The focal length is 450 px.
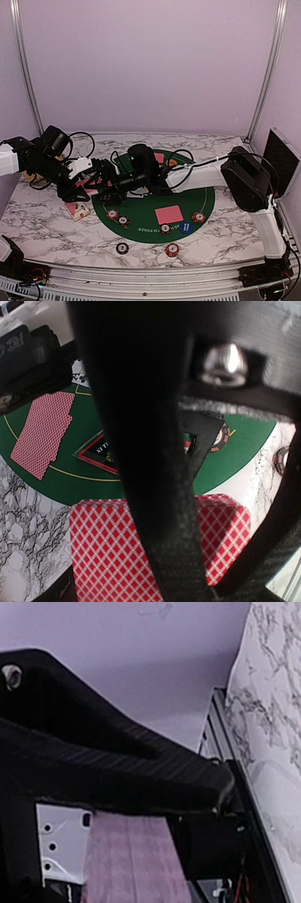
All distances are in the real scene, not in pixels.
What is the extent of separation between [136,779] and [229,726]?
438 millimetres

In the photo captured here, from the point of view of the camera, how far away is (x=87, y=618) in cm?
50.3

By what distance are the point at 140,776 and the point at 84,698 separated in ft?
0.130

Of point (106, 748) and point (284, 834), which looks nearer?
point (106, 748)

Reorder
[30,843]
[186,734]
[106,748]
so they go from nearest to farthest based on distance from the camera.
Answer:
1. [106,748]
2. [30,843]
3. [186,734]

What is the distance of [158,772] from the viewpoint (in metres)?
0.083

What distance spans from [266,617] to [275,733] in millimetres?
117

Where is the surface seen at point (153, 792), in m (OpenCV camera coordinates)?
(0.001, 0.007, 0.081)

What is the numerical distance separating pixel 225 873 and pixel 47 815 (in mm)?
173

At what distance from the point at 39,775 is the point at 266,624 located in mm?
373

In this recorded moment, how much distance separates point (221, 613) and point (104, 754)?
0.458m

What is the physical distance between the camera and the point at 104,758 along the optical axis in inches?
3.35

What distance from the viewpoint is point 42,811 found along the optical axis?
1.301 ft

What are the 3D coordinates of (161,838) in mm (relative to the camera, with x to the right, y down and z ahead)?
(2, 14, 74)

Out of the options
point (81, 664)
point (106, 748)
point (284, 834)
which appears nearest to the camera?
point (106, 748)

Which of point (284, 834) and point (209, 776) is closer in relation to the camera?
point (209, 776)

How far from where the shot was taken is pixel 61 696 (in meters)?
0.116

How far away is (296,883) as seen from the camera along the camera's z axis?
0.329 metres

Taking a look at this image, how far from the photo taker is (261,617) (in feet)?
1.385

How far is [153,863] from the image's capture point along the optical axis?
66 millimetres

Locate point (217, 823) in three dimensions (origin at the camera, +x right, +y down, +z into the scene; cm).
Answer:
(6.3, 6.7, 41.6)

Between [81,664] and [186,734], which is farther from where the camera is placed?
[186,734]

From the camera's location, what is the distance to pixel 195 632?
1.713ft
